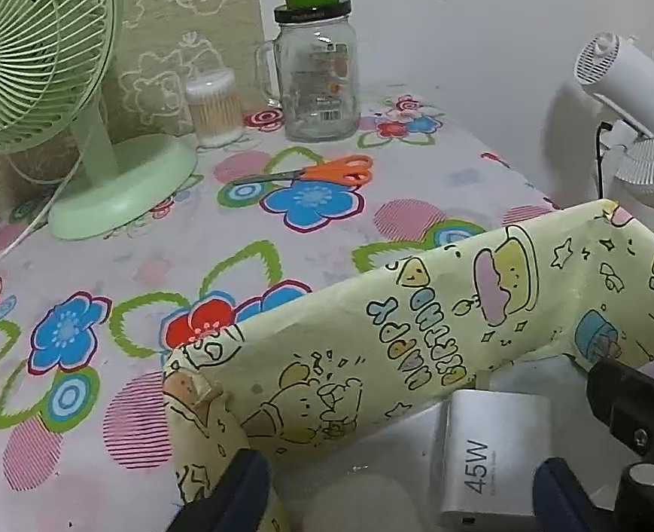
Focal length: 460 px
Pixel <223, 270> appears at a camera distance of 33 cm.
The box located at <468, 302> and the charger located at <494, 464> sit about 6 cm from each other.
In the depth comparison of pixel <299, 223> and the charger located at <494, 464>, the closer one is the charger located at <494, 464>.
From the look of it, the box located at <468, 302> is 17 cm from the camera.
The distance between the lens and pixel <529, 151> is 73 cm.
